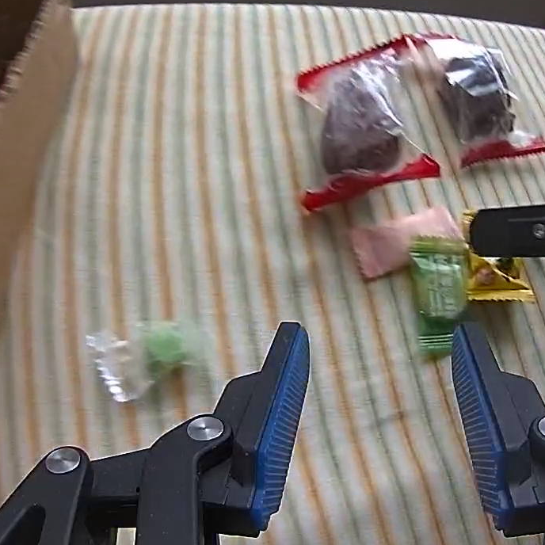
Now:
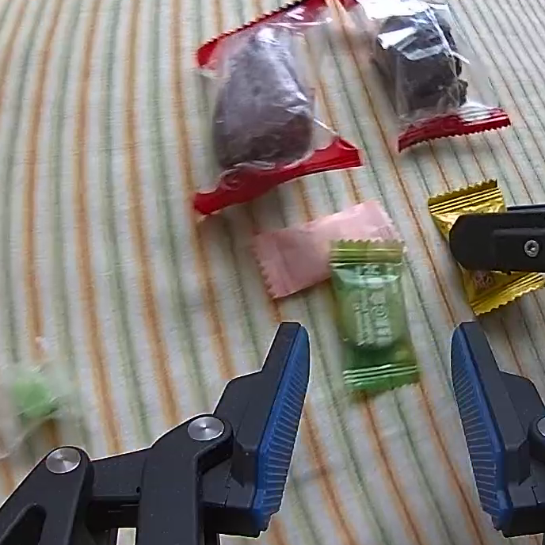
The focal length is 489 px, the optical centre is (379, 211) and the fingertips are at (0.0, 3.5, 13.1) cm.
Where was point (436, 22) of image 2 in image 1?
[492, 64]
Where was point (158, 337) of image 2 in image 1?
[273, 304]
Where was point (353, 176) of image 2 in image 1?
[425, 186]
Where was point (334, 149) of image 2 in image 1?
[421, 163]
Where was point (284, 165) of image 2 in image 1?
[382, 173]
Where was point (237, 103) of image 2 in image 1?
[343, 123]
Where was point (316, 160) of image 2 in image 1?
[407, 171]
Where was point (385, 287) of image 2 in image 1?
[451, 273]
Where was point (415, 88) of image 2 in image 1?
[474, 117]
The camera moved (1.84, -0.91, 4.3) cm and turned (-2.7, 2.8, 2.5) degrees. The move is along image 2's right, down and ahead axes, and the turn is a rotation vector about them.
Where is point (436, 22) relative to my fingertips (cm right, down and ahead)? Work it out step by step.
Same point in image 1: (492, 64)
Lens distortion: too large to triangulate
Depth ≈ 18.9 cm
Right of the camera ≈ 2.3 cm
Down from the camera ≈ -7.8 cm
Offset = (right, down, depth) − fingertips = (2.3, -7.8, 18.9) − (0.0, 3.5, 13.1) = (2.3, -11.3, 5.8) cm
Between the fingers? no
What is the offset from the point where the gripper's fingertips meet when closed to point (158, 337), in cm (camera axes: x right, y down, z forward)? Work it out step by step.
Same point in image 1: (273, 304)
Lens distortion: too large to triangulate
Depth ≈ 12.8 cm
Right of the camera ≈ -6.4 cm
Down from the camera ≈ 3.6 cm
Offset = (right, down, depth) − fingertips = (-6.4, 3.6, 12.8) − (0.0, 3.5, 13.1) = (-6.4, 0.1, -0.3) cm
Between the fingers? no
